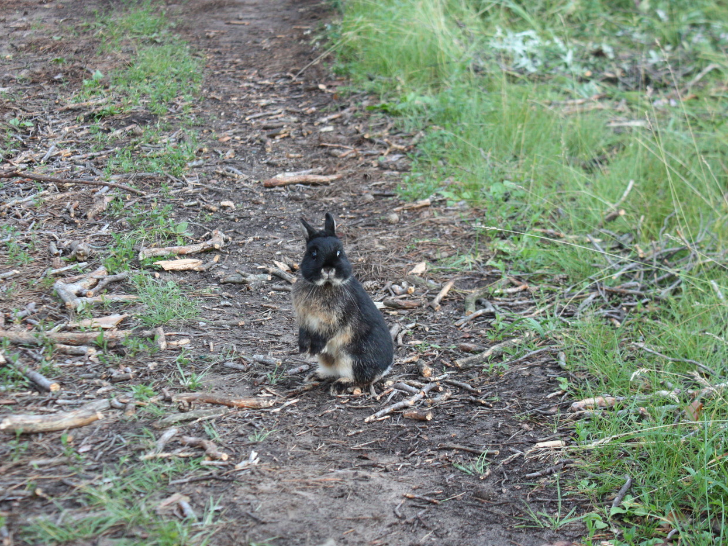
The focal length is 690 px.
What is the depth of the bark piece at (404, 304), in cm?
566.0
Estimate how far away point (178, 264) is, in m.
5.590
